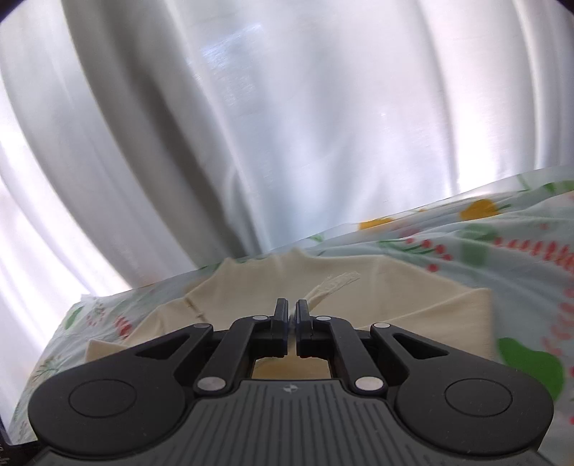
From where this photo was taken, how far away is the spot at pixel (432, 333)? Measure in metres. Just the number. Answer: 0.186
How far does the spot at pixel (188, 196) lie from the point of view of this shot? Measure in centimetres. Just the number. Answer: 39.7
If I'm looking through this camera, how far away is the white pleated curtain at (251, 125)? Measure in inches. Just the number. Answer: 13.0
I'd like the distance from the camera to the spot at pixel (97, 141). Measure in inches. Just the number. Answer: 12.8
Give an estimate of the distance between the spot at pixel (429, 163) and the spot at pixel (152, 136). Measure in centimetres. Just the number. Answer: 41.3
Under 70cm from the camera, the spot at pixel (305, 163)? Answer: yep
